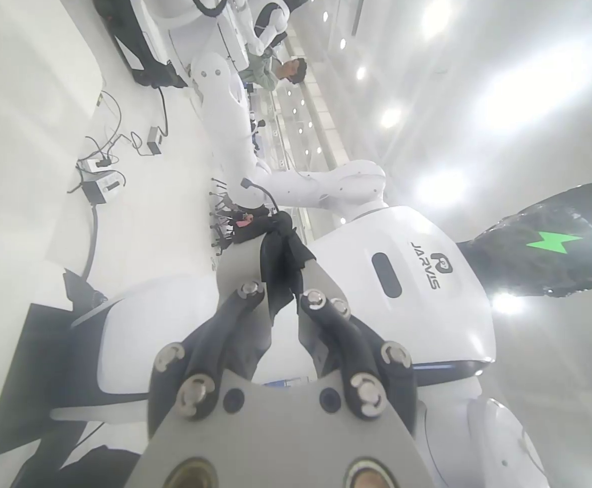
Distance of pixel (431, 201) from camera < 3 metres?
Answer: Nope.
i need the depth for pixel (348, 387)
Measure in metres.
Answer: 0.062 metres.
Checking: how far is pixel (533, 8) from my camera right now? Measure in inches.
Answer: 104.8 inches.
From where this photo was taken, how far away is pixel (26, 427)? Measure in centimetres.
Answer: 48.0 centimetres.
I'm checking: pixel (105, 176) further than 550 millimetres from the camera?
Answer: Yep.
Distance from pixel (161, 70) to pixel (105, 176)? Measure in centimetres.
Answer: 116.7 centimetres.
